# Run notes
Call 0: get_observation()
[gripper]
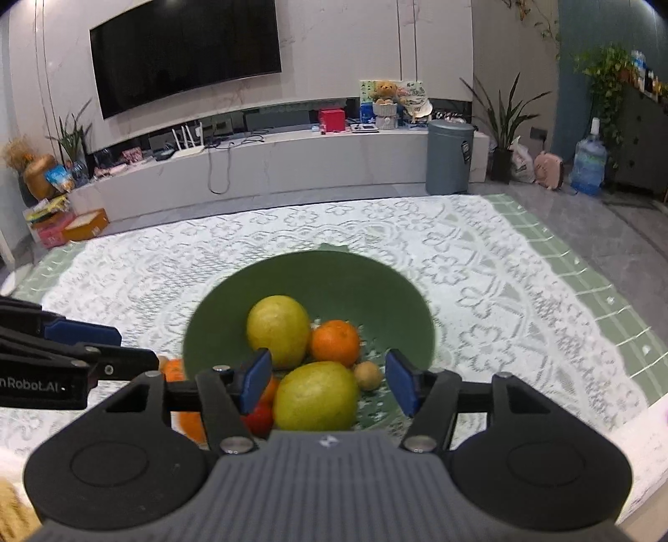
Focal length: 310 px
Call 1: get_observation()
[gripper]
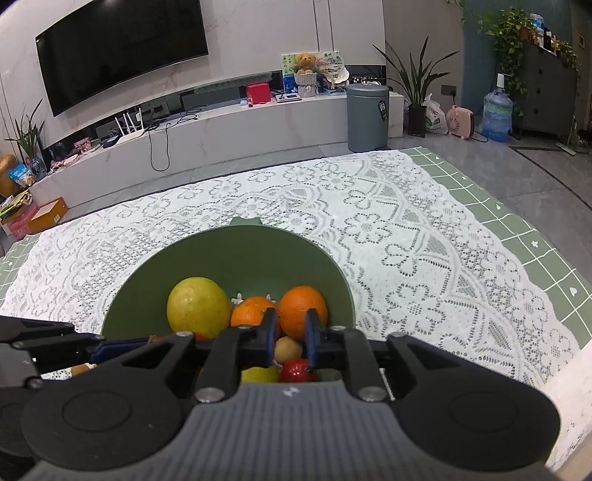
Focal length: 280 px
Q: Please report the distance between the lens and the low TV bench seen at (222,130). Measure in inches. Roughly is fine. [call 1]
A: 59
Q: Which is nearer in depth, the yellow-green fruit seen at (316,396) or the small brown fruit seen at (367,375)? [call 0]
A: yellow-green fruit
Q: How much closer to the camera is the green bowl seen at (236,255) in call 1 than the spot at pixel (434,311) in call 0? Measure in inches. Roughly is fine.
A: 3
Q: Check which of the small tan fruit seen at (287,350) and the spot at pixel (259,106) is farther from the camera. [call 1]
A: spot at pixel (259,106)
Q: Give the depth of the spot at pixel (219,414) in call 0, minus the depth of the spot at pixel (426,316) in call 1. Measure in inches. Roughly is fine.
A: -7
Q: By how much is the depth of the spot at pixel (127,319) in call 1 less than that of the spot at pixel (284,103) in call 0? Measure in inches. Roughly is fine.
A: 57
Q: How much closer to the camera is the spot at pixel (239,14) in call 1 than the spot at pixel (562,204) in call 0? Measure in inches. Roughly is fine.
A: 11
